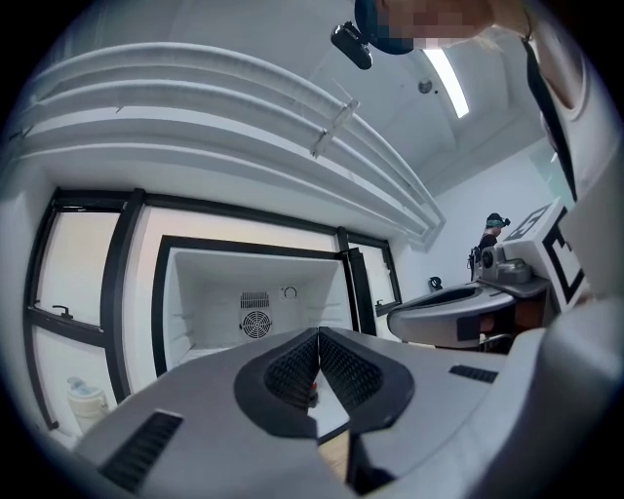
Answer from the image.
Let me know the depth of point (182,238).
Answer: Approximately 200 millimeters.
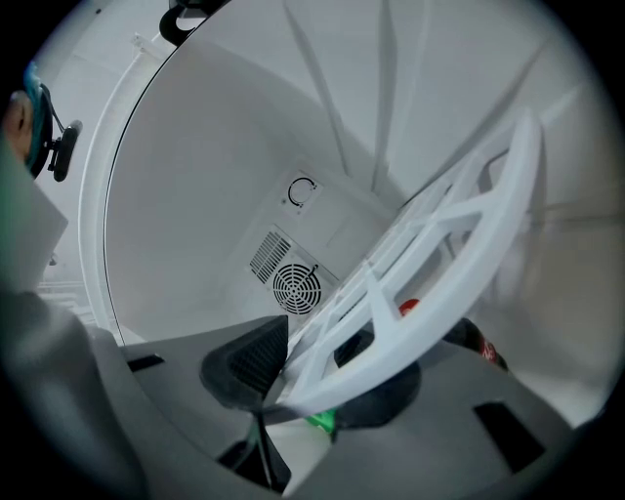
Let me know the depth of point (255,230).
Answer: Approximately 246 millimeters.
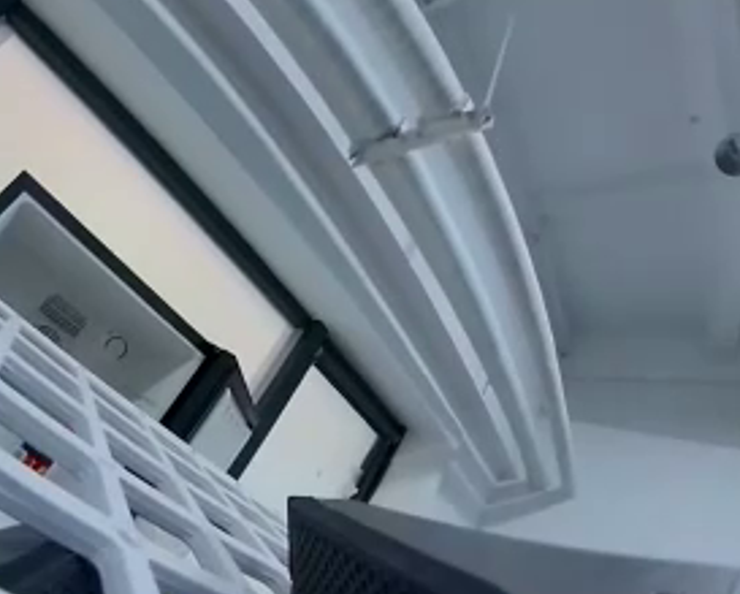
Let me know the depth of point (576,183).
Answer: Approximately 2311 millimeters.
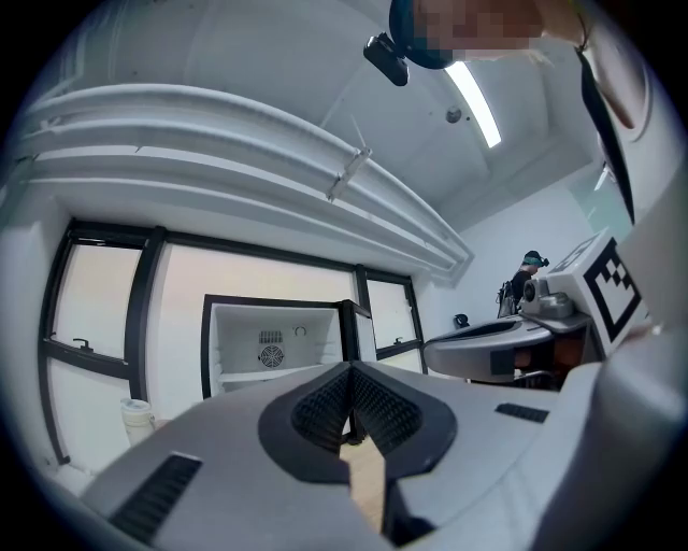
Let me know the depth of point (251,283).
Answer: Approximately 1007 millimeters.
